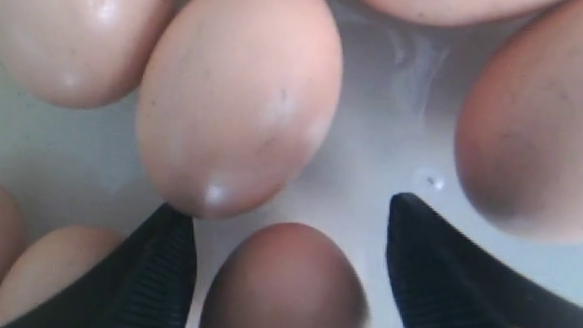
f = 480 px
**Question:** does the brown egg near x=280, y=293 fall within 0.055 meters of gripper tips
Yes or no?
**Answer:** Yes.

